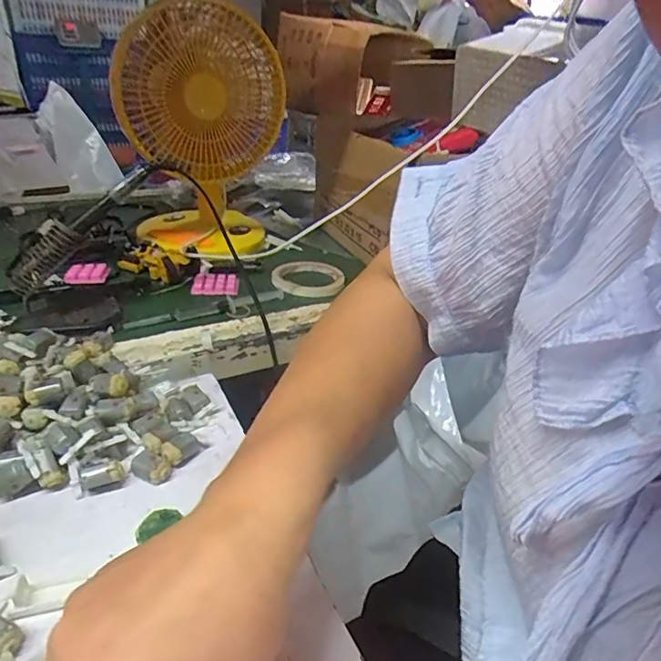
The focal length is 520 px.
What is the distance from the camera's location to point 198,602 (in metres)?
0.19

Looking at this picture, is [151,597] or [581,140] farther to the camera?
[581,140]

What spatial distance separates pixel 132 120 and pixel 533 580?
0.64 m

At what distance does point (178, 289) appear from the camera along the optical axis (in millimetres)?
675

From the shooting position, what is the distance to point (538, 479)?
25.2 cm

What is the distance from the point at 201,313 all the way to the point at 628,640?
507 millimetres

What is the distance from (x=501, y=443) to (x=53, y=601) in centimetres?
28.1

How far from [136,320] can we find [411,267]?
368mm

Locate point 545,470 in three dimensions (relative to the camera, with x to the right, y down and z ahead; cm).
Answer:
(10.4, 6.8, 24.9)

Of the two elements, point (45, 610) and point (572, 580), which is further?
point (45, 610)

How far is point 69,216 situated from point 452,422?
71.6 cm

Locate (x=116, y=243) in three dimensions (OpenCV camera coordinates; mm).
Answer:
(-321, -131, 775)

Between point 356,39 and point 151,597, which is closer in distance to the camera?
point 151,597

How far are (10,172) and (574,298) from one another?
3.491 feet

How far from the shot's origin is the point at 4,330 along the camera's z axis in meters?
0.55

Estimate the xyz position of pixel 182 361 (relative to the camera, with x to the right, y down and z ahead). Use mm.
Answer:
(-152, 32, 529)

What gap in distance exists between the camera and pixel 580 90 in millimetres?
251

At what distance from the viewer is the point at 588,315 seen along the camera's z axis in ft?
0.69

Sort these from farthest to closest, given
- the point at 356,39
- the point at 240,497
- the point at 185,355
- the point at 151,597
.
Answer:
the point at 356,39, the point at 185,355, the point at 240,497, the point at 151,597

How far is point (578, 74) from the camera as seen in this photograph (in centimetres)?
25.8

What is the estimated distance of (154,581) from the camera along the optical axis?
0.19 metres

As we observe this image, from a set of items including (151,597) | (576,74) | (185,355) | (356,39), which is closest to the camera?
(151,597)

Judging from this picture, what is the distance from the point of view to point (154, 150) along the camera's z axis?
0.66 m
